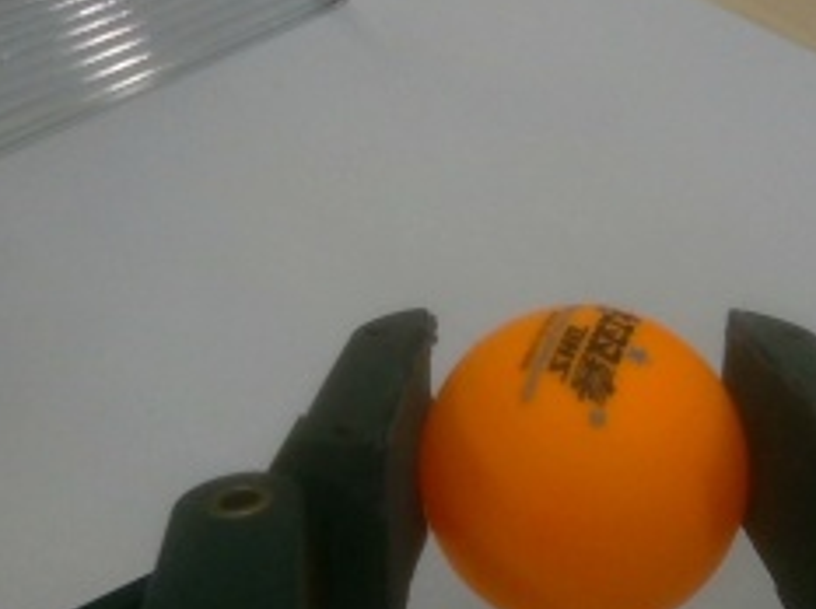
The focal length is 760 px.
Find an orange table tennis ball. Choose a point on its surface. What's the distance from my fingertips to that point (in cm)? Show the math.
Where the fingertips would meet: at (569, 376), depth ≈ 11.2 cm
Orange table tennis ball: at (579, 456), depth ≈ 6.9 cm
Forward = object depth - fingertip depth = 6.9 - 11.2 = -4.3 cm
Right of the fingertips ≈ -0.3 cm
Down from the fingertips ≈ 0.4 cm
Distance = √(forward² + right² + down²) = √((-4.3)² + (-0.3)² + 0.4²) = 4.3 cm
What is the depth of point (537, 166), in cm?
25.1
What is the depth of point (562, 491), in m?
0.069
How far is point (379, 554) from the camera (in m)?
0.070
